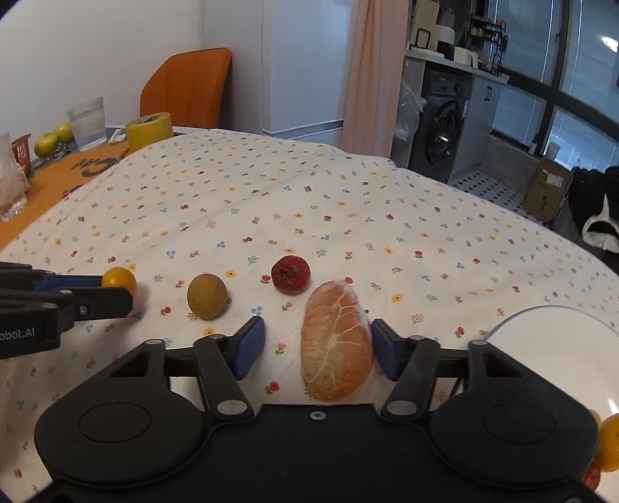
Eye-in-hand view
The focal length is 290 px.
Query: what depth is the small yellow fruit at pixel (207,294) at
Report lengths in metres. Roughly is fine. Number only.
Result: 0.16
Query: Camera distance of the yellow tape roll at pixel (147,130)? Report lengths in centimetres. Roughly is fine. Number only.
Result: 35
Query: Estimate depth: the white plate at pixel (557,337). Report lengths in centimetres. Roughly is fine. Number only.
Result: 13
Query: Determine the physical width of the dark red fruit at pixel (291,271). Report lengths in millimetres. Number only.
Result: 25
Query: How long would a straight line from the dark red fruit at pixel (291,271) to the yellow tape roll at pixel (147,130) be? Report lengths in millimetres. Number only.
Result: 356
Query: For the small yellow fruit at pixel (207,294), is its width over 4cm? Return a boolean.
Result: false
